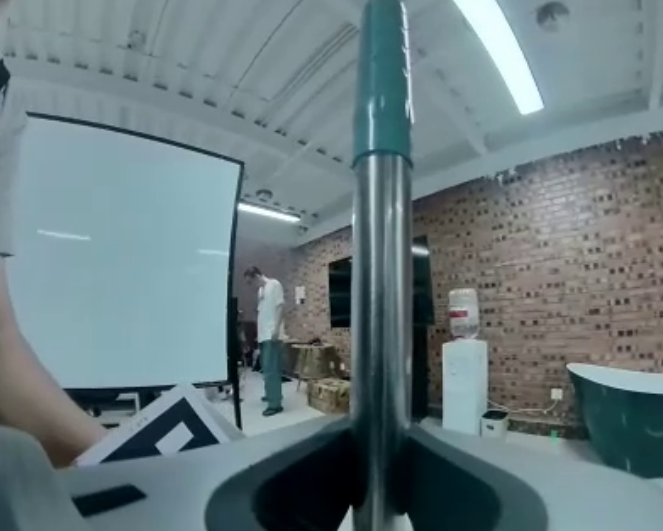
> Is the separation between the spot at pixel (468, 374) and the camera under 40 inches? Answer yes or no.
No.
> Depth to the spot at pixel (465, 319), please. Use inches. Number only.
71.7
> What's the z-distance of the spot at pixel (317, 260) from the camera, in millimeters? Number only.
4199
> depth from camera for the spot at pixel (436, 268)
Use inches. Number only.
96.3
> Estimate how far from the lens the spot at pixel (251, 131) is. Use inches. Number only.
91.4
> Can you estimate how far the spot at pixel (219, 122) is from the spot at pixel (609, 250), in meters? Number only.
3.349
